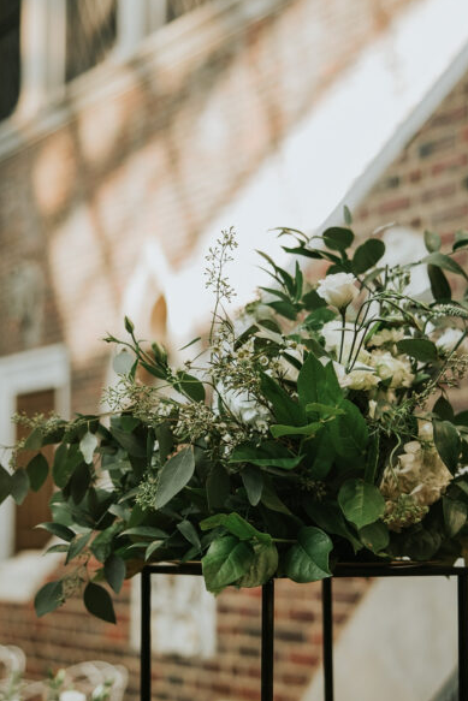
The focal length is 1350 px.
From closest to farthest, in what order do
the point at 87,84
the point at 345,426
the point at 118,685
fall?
the point at 345,426 → the point at 118,685 → the point at 87,84

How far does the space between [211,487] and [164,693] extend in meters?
4.91

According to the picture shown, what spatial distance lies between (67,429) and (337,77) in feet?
14.1

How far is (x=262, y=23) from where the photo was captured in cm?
641

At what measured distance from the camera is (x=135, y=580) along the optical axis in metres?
6.40

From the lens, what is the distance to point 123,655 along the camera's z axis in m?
6.65

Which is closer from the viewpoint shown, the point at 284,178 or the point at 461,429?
the point at 461,429

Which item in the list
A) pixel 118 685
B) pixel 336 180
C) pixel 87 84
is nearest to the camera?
pixel 336 180

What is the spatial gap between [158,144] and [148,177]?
0.58 feet

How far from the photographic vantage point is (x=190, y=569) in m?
1.74

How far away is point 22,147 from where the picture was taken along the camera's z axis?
28.1ft

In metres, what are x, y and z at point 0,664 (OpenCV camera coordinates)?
(-1.35, 1.82, 7.75)

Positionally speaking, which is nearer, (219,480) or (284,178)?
(219,480)

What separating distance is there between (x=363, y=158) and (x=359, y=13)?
804mm

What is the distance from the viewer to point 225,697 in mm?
5841

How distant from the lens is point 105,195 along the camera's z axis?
752 cm

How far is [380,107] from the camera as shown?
5.45 meters

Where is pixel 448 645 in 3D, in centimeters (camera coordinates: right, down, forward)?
(70, 96, 440)

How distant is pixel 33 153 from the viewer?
8425 mm

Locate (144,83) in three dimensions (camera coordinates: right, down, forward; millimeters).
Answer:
(-479, -1435, 7312)

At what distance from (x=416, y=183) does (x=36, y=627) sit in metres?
3.82

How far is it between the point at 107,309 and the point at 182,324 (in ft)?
3.80

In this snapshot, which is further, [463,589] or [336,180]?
[336,180]
